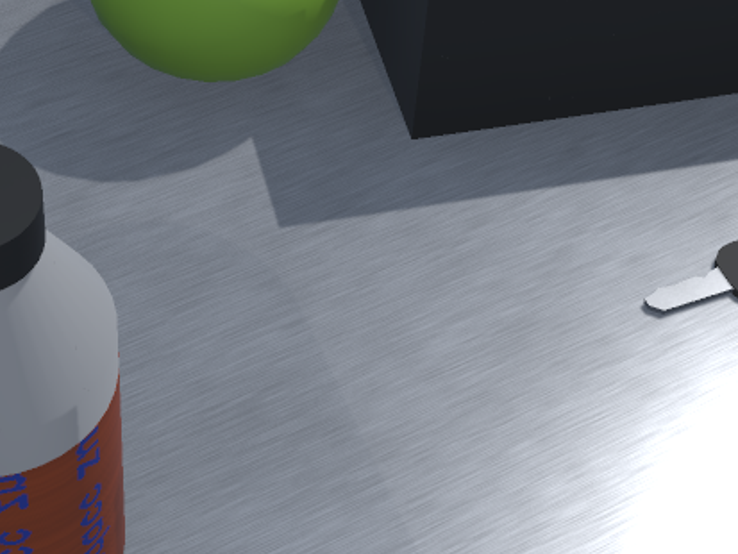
Q: Depth to the key seen at (x=733, y=276), please. I need it in inches. Roughly is fine. Number only.
A: 23
Q: Depth to the surface at (x=585, y=454), please. I need it in inches. Roughly is fine. Number only.
A: 21
Q: Depth to the surface at (x=388, y=75), please. I need it in inches. Roughly is fine. Number only.
A: 25
